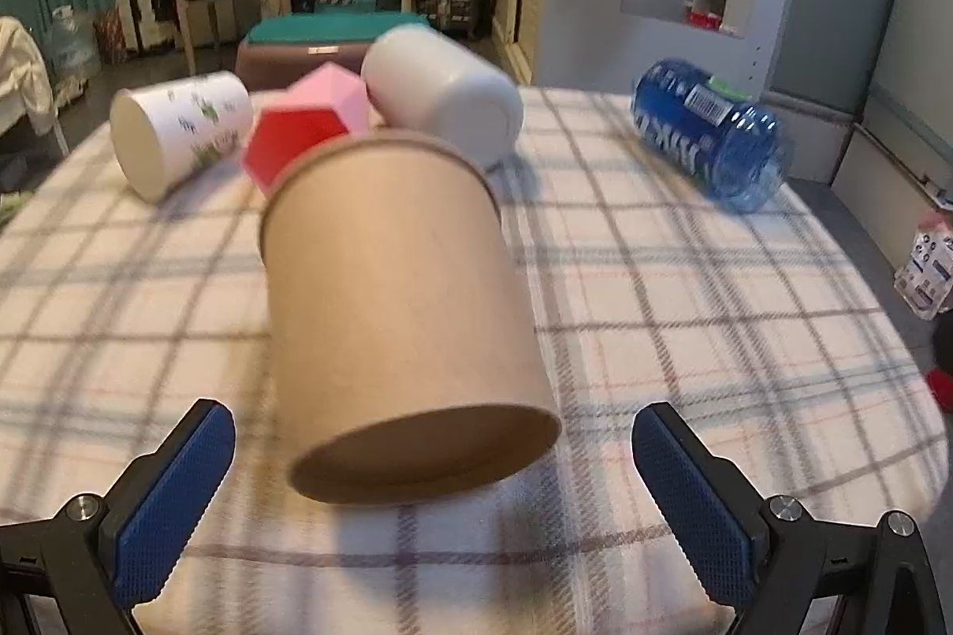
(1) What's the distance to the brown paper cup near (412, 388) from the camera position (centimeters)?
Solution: 10.0cm
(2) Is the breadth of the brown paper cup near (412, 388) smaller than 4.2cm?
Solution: no
